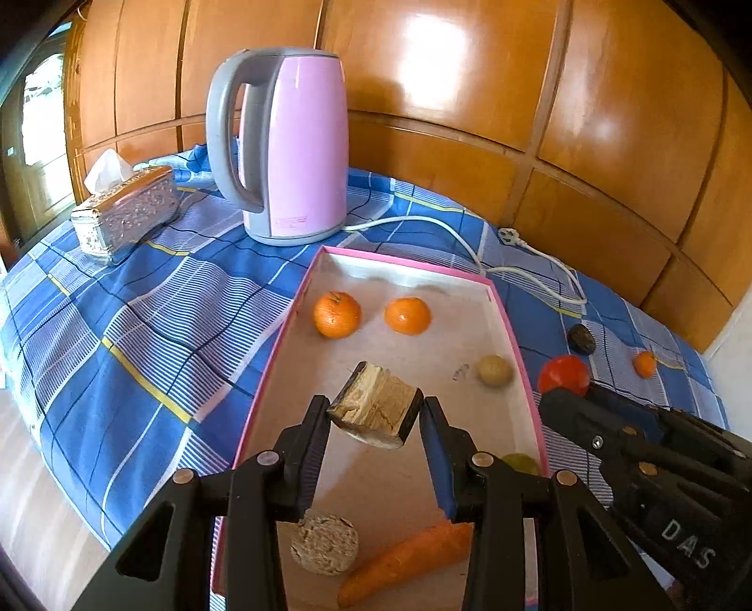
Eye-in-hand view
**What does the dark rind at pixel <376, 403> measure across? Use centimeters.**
The dark rind at pixel <376, 403>: about 3.1 cm.

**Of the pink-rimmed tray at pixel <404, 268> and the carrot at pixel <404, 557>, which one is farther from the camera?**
I'd go with the pink-rimmed tray.

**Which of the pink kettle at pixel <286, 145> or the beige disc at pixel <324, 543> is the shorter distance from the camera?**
That would be the beige disc.

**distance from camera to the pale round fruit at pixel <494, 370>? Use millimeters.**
Depth: 218 mm.

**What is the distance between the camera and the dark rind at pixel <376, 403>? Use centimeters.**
It's roughly 10.5 cm from the lens.

